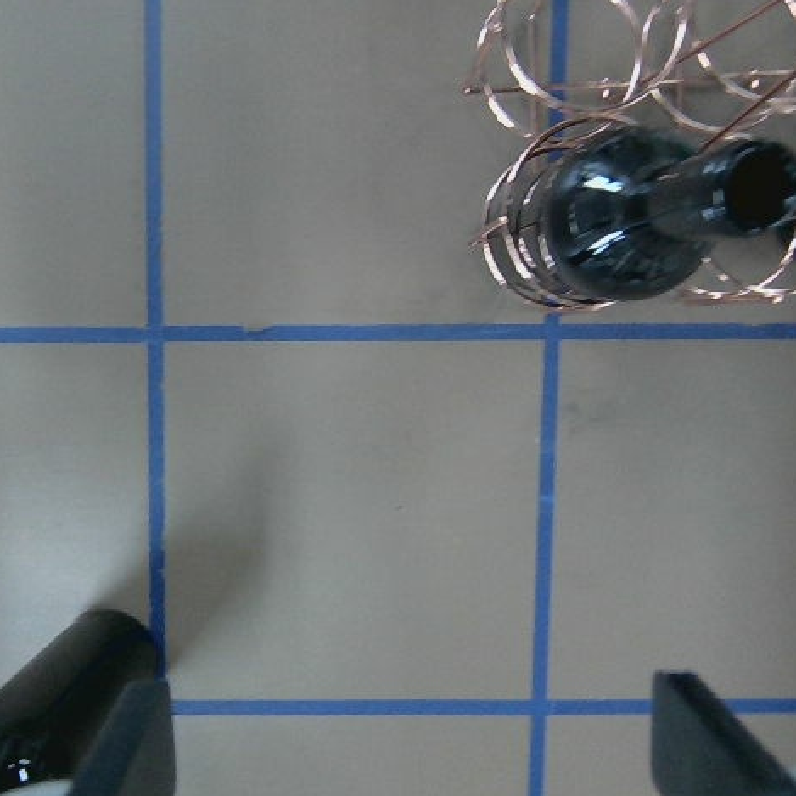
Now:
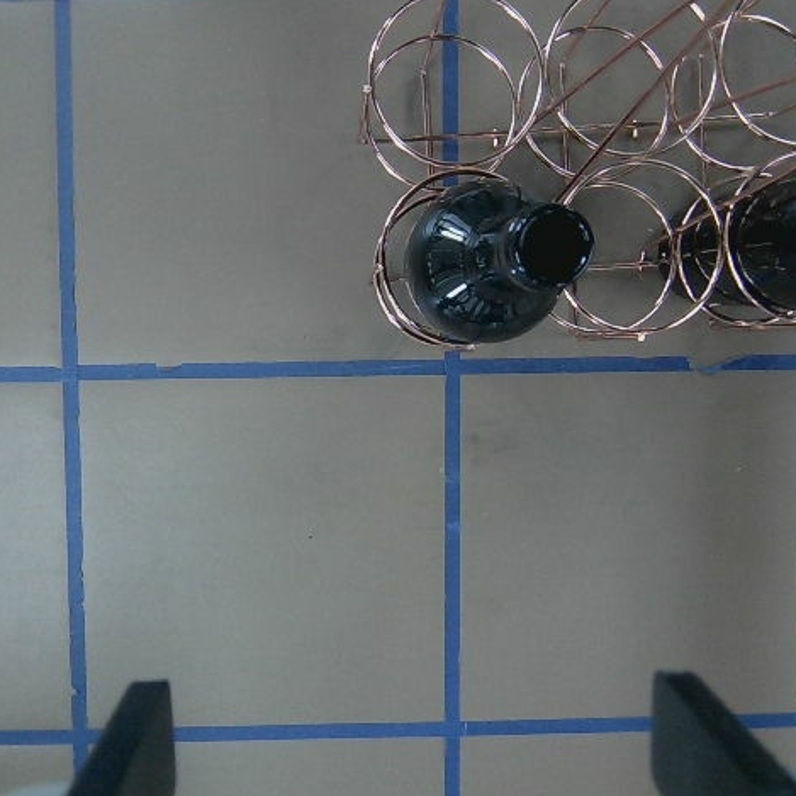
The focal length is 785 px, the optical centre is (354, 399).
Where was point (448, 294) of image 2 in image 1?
[590, 246]
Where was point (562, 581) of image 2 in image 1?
[660, 557]
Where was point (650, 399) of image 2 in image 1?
[759, 370]
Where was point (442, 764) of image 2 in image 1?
[527, 743]
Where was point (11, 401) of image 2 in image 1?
[93, 362]
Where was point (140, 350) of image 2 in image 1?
[226, 311]
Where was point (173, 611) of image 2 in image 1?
[257, 581]
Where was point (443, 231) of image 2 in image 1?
[588, 181]
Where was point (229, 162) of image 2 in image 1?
[323, 113]
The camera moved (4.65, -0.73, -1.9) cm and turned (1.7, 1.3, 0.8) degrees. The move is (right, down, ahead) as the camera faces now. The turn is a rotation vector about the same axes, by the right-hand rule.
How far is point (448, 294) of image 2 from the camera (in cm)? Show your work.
Same point in image 1: (590, 246)
Lens distortion: small
Without the rotation = (590, 246) rotated by (-1.7, -1.3, -0.8) degrees = (568, 268)
Disparity in x = 568 − 448 = 120 px
Pixels from centre = 568 − 354 = 214 px
Depth = (focal length × move right − pixels from centre × move ahead) ÷ disparity = (785 × 4.65 − 214 × (-1.9)) ÷ 120 = (3650.25 − (-406.6)) ÷ 120 = 4056.85 ÷ 120 = 33.8 cm
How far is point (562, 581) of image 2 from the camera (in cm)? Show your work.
Same point in image 1: (660, 557)
Lens distortion: small
Without the rotation = (660, 557) rotated by (-1.7, -1.3, -0.8) degrees = (644, 576)
Disparity in x = 644 − 562 = 82 px
Pixels from centre = 644 − 354 = 290 px
Depth = (focal length × move right − pixels from centre × move ahead) ÷ disparity = (785 × 4.65 − 290 × (-1.9)) ÷ 82 = (3650.25 − (-551)) ÷ 82 = 4201.25 ÷ 82 = 51.2 cm
